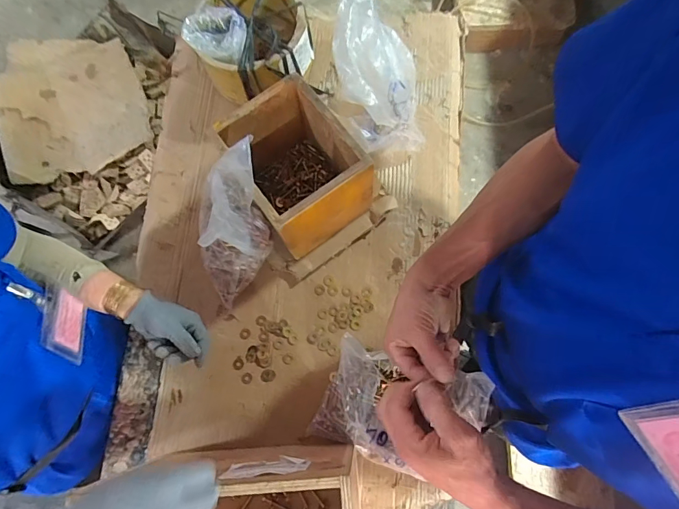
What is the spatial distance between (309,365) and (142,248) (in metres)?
0.39

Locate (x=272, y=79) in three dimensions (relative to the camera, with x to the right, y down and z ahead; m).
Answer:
(-0.125, -0.324, 0.762)

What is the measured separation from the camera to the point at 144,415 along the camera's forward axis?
68.1cm

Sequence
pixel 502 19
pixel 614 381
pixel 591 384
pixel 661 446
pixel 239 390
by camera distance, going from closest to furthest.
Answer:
pixel 661 446, pixel 614 381, pixel 591 384, pixel 239 390, pixel 502 19

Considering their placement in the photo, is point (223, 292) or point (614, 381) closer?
point (614, 381)

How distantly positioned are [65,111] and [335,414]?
1532 mm

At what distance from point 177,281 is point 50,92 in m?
1.25

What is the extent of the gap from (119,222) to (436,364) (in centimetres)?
142.3

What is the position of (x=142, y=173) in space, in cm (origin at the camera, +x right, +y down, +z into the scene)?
(-73.1, -29.7, 150.1)

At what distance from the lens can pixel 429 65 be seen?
2.731 ft

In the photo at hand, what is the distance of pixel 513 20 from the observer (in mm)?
1633

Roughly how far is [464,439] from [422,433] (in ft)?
0.13

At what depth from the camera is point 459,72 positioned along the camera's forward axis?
0.84 metres

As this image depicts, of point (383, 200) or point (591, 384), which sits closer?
point (591, 384)

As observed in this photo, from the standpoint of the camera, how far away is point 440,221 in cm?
74.4

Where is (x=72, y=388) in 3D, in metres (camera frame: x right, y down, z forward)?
(-0.399, 0.202, 0.586)

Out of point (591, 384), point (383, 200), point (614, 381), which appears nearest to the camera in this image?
point (614, 381)

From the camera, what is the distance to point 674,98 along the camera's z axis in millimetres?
247

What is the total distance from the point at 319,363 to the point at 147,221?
43.6 centimetres

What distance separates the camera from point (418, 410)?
1.296 ft

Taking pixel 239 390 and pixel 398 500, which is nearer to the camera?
pixel 398 500

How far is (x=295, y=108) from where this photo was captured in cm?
68.6

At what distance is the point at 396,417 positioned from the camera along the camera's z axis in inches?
15.08
